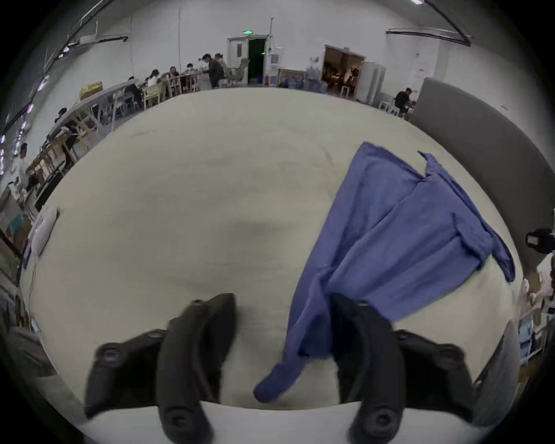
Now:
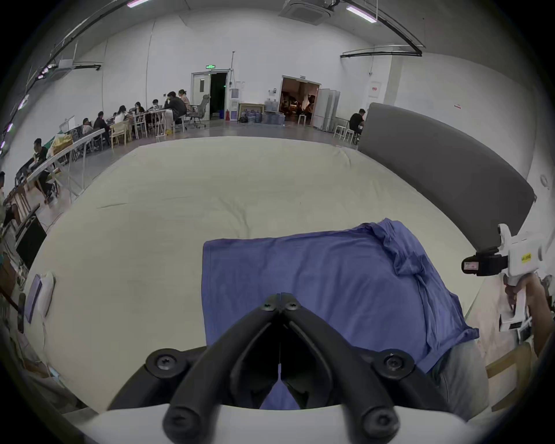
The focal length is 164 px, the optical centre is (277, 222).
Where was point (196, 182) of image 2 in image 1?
[250, 111]
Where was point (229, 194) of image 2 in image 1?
[292, 121]
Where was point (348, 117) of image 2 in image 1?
[393, 94]
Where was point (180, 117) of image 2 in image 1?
[217, 81]
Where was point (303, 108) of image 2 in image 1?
[345, 81]
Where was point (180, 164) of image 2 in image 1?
[227, 101]
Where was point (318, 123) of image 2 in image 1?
[362, 96]
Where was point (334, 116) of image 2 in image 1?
[379, 92]
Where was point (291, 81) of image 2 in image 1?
[334, 51]
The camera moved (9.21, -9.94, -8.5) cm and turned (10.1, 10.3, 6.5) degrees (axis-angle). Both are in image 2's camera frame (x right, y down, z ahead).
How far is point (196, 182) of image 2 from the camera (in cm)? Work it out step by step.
In image 1: (250, 111)
Lens distortion: too large to triangulate
Depth by eye ≈ 53.0 cm
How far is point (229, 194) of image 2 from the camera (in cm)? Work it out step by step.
In image 1: (292, 121)
Lens distortion: too large to triangulate
Depth by eye ≈ 49.2 cm
